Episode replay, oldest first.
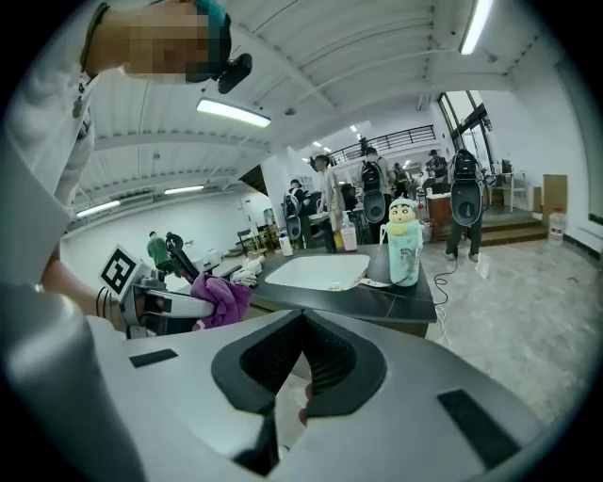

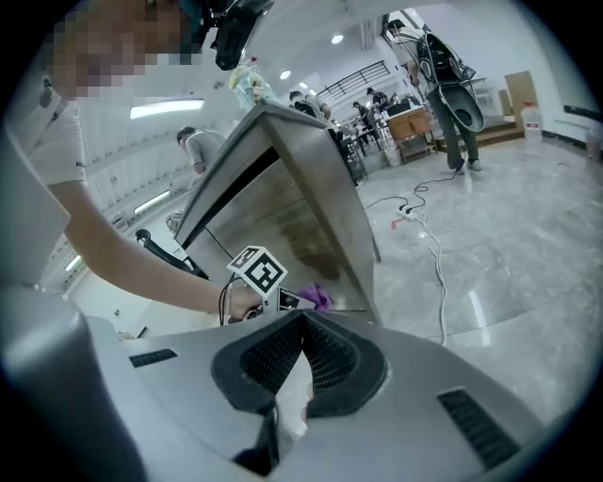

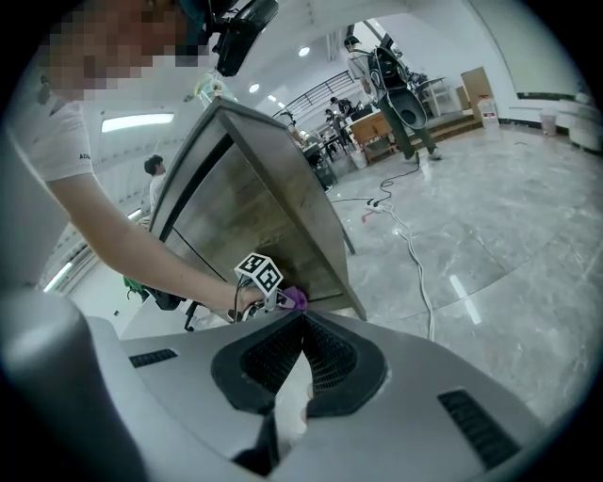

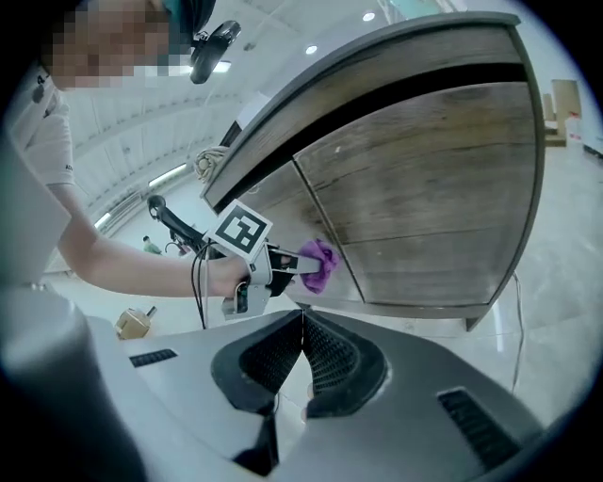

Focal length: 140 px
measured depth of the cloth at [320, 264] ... 25.3 centimeters.
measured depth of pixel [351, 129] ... 13.7 centimeters.
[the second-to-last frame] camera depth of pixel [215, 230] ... 34.3 centimeters.
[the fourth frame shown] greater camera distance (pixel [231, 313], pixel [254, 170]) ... Pixel [254, 170].
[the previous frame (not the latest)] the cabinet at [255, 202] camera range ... 27.9 centimeters.
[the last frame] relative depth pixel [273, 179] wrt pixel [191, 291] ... 5.7 centimeters.
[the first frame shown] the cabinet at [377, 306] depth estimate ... 29.7 centimeters.
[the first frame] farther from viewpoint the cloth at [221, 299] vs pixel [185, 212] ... Pixel [185, 212].
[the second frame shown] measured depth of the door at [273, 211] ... 28.4 centimeters.
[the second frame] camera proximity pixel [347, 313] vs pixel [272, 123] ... Pixel [272, 123].
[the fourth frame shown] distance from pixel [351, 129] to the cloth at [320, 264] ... 20.9 centimeters.
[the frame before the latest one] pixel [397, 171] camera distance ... 136.7 centimeters.
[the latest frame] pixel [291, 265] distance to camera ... 21.9 centimeters.
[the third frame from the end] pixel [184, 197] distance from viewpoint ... 416.0 centimeters.
